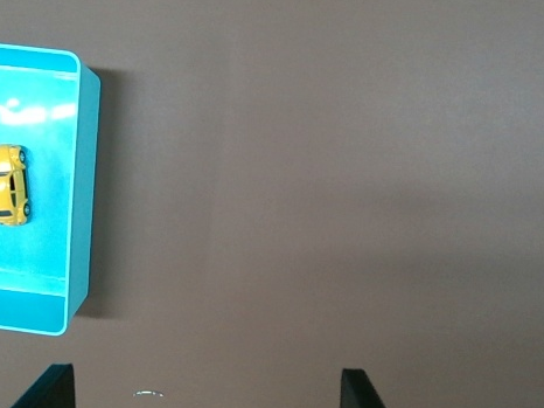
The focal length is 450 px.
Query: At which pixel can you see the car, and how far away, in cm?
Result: x=6, y=182, 54.5 cm
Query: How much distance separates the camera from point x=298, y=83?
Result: 58.5 cm
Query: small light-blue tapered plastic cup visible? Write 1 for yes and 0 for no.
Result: 0
